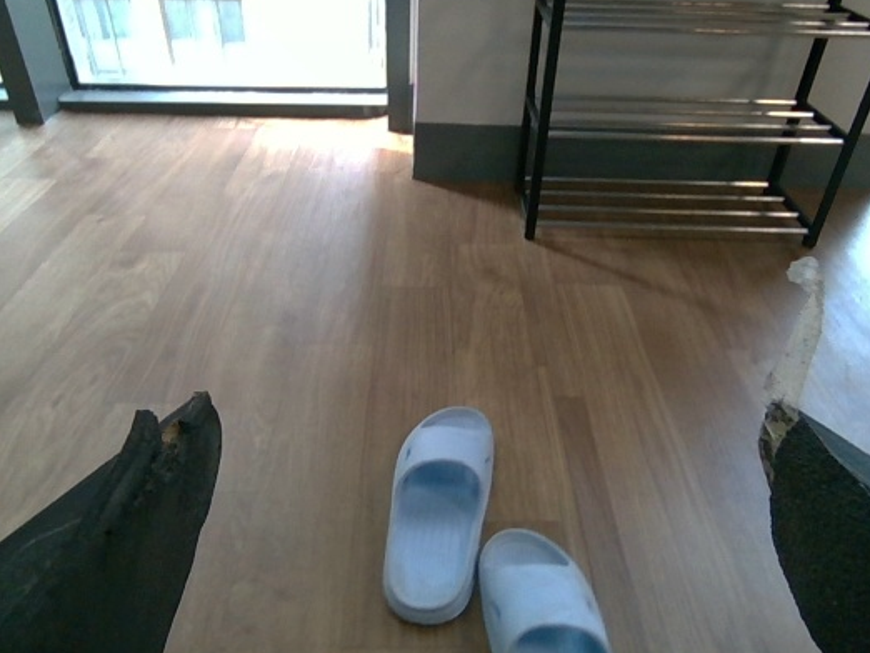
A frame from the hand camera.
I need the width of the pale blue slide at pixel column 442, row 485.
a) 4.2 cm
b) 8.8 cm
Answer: b) 8.8 cm
